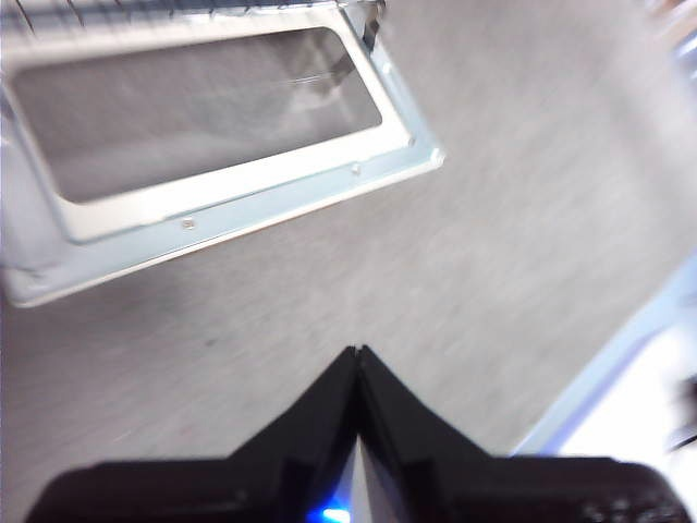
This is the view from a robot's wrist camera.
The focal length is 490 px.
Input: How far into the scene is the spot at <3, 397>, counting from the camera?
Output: ~24.3 cm
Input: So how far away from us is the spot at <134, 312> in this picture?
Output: ~28.5 cm
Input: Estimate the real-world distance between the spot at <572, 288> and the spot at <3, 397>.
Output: ~45.4 cm
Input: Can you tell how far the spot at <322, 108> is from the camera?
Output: ~40.4 cm
